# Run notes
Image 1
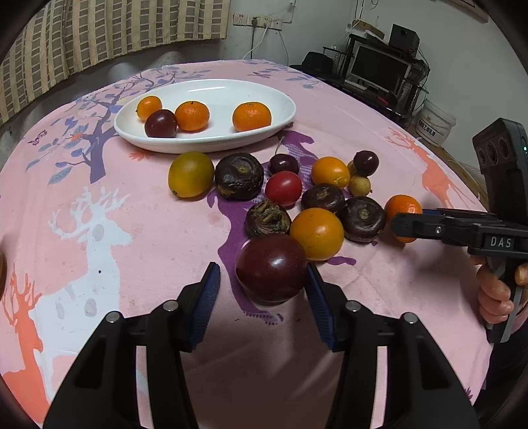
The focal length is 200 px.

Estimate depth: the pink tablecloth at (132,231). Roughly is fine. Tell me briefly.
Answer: Estimated at 14 cm.
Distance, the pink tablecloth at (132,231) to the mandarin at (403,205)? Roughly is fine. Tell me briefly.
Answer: Roughly 22 cm.
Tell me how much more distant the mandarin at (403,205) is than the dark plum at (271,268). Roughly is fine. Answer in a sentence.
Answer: The mandarin at (403,205) is farther by 4 cm.
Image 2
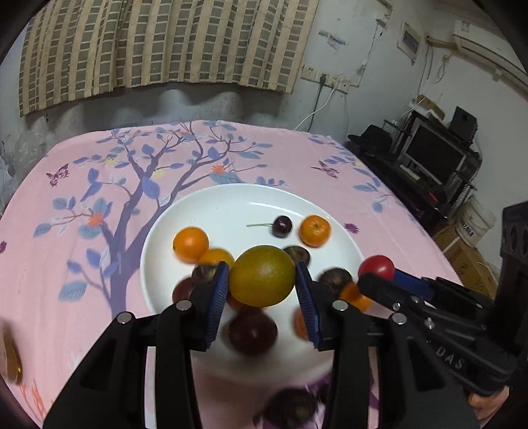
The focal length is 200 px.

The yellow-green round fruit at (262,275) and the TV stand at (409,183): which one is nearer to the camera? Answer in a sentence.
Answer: The yellow-green round fruit is closer.
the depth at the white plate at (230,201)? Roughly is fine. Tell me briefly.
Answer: Somewhere near 29 cm.
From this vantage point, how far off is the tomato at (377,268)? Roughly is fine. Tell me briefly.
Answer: 13 cm.
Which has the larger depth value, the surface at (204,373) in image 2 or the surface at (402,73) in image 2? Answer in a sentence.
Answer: The more distant is the surface at (402,73) in image 2.
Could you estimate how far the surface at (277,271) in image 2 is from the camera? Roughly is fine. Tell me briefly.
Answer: 11 cm or so.
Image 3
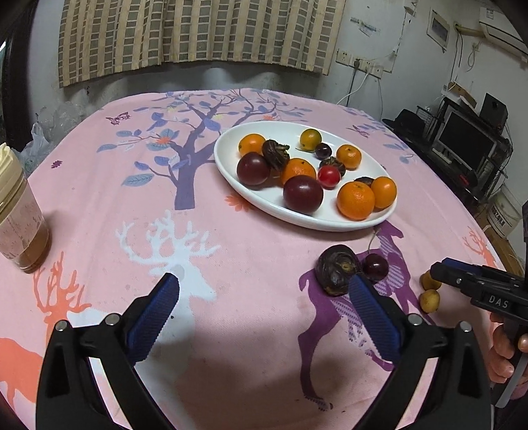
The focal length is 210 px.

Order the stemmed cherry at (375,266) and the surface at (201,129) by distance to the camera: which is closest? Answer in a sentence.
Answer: The stemmed cherry at (375,266) is nearer the lens.
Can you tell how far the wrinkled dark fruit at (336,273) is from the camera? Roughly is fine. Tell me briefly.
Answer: 16 cm.
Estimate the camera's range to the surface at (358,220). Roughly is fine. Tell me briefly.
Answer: Estimated at 22 cm.
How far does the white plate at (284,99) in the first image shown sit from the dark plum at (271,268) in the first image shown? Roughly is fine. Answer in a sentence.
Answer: My estimate is 28 cm.
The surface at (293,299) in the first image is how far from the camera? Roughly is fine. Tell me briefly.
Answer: Approximately 12 cm.
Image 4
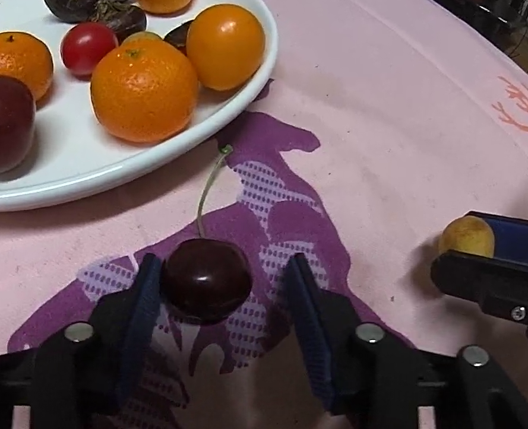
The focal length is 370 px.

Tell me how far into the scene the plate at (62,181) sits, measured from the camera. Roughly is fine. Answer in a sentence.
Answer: It's about 10 cm away.
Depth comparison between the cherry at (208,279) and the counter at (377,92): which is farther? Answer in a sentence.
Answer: The counter sits farther back.
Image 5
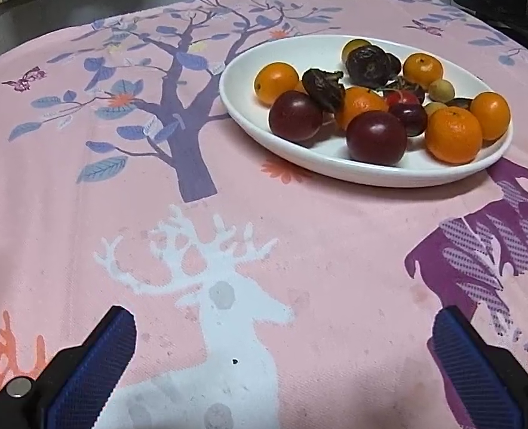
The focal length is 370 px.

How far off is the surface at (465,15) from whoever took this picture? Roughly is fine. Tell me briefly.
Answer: 55 cm.
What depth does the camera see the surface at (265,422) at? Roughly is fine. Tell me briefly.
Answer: About 14 cm.
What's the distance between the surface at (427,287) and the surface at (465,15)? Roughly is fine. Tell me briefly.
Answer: About 63 cm, straight-line.
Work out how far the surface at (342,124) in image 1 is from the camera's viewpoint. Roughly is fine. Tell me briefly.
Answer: 30 cm from the camera.
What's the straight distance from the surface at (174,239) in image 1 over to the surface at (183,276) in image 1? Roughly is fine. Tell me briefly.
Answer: 3 cm or so.
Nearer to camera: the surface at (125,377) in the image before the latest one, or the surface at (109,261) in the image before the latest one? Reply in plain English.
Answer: The surface at (125,377) in the image before the latest one, it seems.
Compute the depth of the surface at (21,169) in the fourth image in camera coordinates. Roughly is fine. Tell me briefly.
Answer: Roughly 13 cm.
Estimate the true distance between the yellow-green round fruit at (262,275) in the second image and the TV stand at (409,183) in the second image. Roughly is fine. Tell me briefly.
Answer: Around 108 cm.
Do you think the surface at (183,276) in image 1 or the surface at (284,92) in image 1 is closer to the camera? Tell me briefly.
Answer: Should be the surface at (183,276) in image 1.
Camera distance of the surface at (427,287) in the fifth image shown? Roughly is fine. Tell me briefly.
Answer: Maybe 19 cm.
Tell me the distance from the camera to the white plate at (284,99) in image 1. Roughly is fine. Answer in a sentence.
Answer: I'd estimate 28 cm.
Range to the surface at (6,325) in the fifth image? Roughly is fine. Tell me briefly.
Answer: Somewhere near 17 cm.
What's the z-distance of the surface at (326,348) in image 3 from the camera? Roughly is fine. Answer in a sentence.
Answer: It's about 13 cm away.
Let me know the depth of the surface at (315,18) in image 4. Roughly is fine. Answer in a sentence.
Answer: It's 26 cm away.
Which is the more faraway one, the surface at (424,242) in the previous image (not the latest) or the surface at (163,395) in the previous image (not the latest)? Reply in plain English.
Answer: Probably the surface at (424,242) in the previous image (not the latest).
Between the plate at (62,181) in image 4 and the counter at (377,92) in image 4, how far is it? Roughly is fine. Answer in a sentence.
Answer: They're about 19 cm apart.
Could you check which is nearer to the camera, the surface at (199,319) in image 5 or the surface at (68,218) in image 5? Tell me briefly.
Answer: The surface at (199,319) in image 5, it seems.
